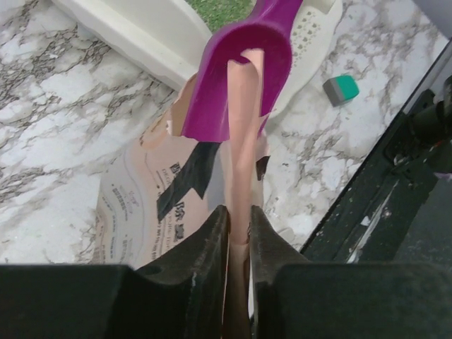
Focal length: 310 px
How far are the pincers' tips from the scoop? Tell me briefly.
Roughly 4 inches.
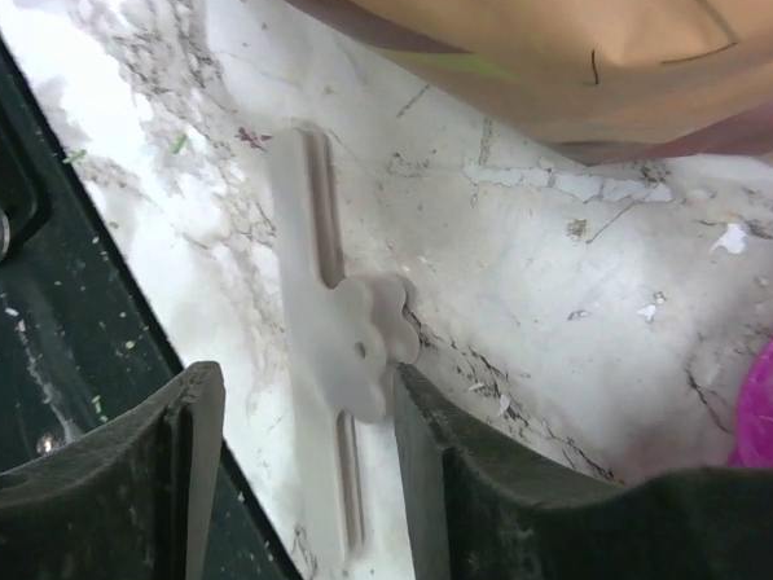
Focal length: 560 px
How far are the pincers' tips from the bag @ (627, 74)? Tell me briefly.
Roughly 4 inches.
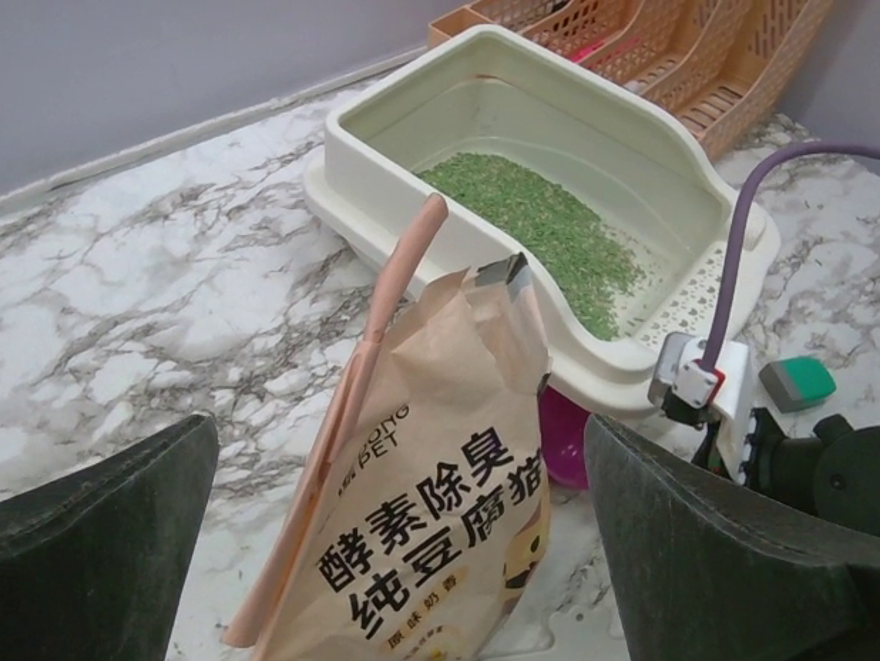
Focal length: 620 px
How far are the pincers' tips from the bag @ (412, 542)? Tell me briefly.
Roughly 6 inches.
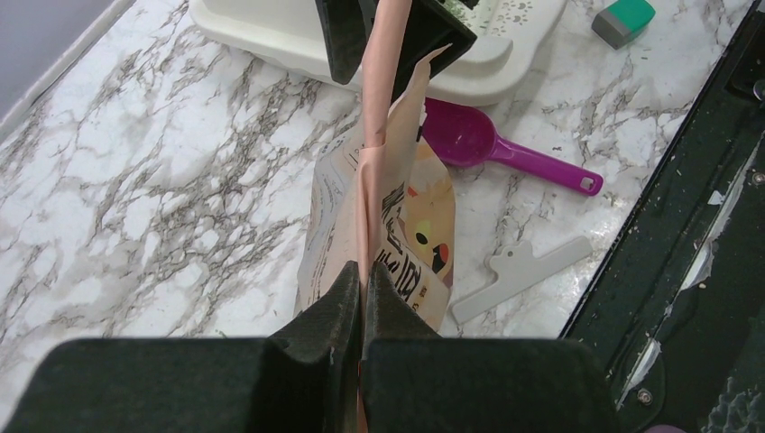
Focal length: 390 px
How far are the pincers' tips from the scoop handle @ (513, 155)? Tell me briefly.
Roughly 11 inches.
